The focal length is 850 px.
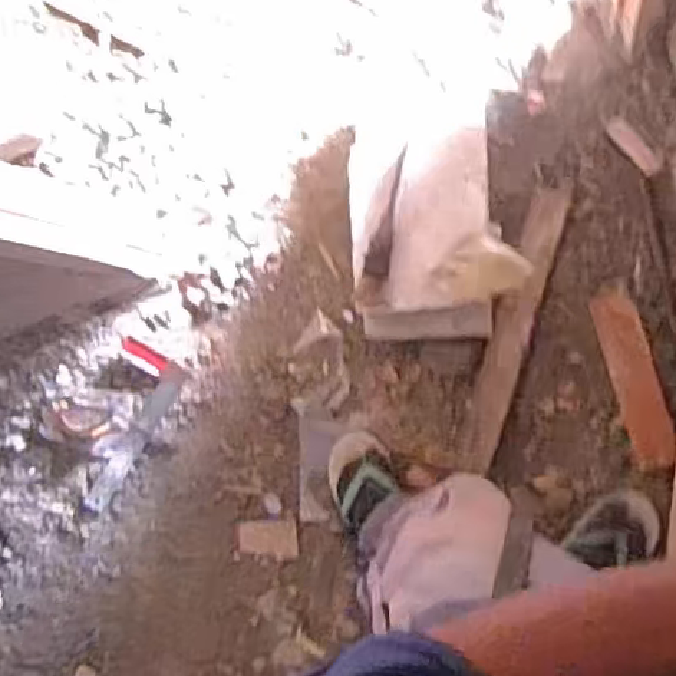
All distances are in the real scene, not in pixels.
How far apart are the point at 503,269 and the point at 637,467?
1.342 feet

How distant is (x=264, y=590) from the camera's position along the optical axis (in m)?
1.488

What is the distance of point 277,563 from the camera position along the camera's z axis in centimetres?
148.4

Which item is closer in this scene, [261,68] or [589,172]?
[589,172]

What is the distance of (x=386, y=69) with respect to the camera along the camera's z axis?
143.8 cm

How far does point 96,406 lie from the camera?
148.8cm

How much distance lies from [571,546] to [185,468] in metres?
0.667

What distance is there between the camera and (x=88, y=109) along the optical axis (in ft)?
4.998

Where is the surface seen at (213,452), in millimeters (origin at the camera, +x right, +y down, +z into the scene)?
(-217, 202, 1500)

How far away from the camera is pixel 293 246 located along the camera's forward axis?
1464 mm

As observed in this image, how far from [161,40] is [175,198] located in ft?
0.928

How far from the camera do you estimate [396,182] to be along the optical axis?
4.139 feet

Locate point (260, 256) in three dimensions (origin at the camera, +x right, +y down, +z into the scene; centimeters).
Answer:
(-13.1, -13.8, 146.5)

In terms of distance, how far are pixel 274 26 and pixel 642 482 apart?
971 millimetres

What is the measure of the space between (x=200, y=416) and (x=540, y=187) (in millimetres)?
692

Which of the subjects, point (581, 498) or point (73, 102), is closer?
point (581, 498)

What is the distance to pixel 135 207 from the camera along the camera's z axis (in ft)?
4.817

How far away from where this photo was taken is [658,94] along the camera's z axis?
1289 millimetres

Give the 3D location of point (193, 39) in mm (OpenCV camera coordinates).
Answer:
(-249, -514, 1496)

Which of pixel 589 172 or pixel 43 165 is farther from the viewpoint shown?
pixel 43 165

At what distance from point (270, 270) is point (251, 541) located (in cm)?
47.4
